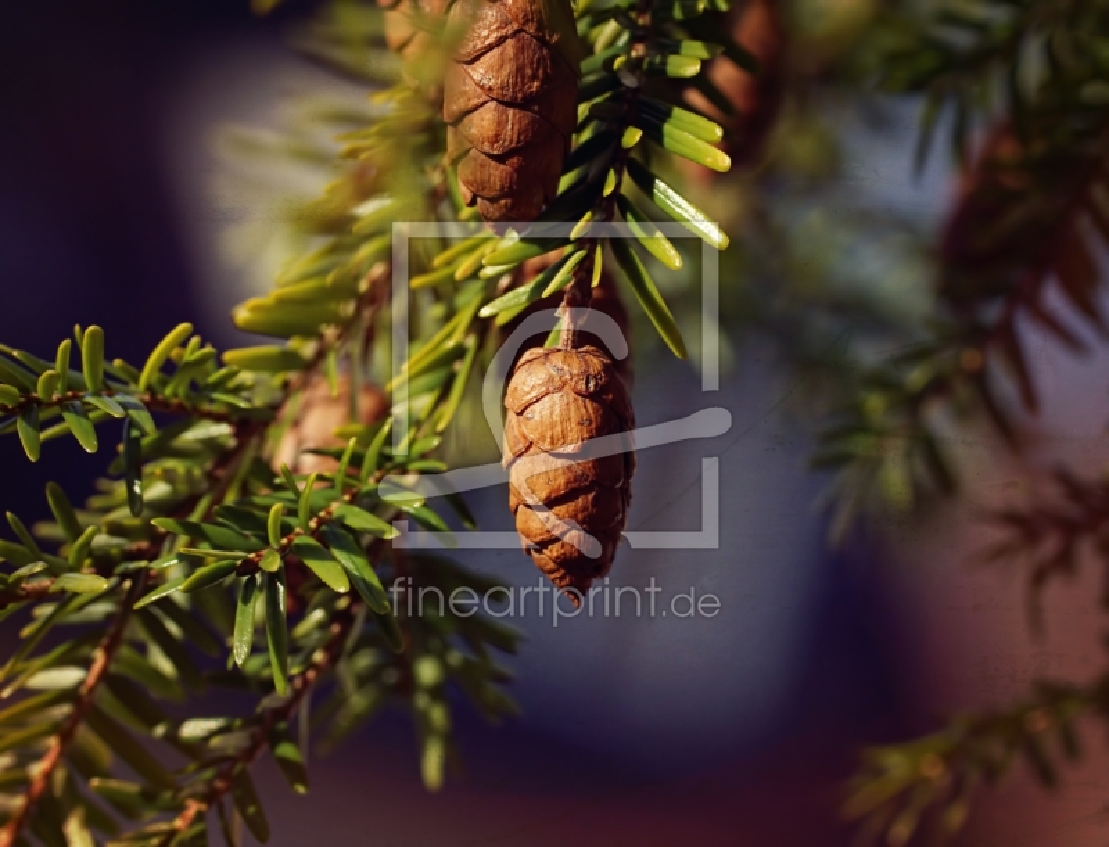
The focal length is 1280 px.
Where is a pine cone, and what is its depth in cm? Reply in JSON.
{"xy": [551, 472], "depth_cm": 11.0}
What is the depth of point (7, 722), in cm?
13.1
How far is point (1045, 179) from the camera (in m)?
0.158
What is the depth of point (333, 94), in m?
0.161
